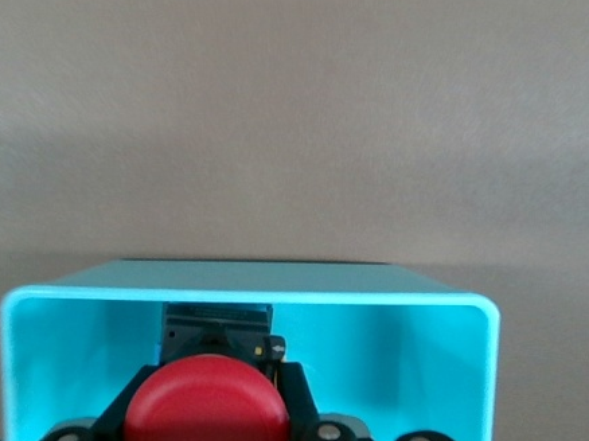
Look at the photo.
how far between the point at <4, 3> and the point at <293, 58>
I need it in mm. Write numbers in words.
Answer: one hundred nineteen millimetres
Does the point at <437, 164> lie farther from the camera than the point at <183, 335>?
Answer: yes
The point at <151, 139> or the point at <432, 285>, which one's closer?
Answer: the point at <432, 285>
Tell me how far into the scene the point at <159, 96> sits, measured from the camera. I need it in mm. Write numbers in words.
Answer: two hundred six millimetres
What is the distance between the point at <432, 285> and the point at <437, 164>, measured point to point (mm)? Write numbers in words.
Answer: sixty-five millimetres
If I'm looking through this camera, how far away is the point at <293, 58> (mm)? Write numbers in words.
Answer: two hundred eight millimetres
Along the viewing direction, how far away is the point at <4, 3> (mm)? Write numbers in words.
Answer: one hundred ninety-six millimetres
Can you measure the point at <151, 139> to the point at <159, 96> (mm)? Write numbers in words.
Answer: eighteen millimetres
